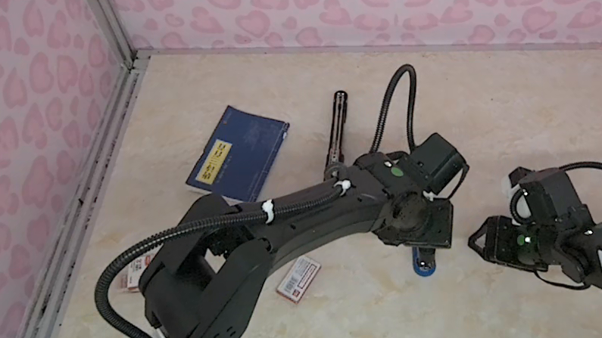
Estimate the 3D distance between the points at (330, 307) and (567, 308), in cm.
36.8
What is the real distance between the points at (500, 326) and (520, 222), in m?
0.18
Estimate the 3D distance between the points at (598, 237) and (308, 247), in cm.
34.4
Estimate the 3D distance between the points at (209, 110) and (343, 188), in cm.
61.2
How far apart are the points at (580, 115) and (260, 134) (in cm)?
62.8
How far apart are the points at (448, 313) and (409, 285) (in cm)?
7.3
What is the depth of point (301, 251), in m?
0.56
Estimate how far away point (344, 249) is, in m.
0.94
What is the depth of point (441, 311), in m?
0.88
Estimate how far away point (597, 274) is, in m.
0.66
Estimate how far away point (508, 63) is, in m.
1.22
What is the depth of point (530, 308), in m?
0.88
